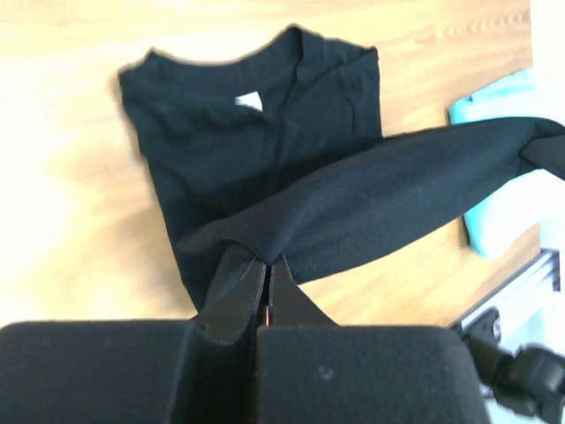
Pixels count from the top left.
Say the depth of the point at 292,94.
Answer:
Its depth is about 33.6 centimetres.
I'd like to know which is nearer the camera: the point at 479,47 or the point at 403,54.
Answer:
Closer: the point at 403,54
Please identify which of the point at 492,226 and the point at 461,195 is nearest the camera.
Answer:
The point at 461,195 is nearer the lens.
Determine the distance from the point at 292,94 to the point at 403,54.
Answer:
I'd say 16.7 centimetres.
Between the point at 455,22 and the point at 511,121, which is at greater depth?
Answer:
The farther one is the point at 455,22.
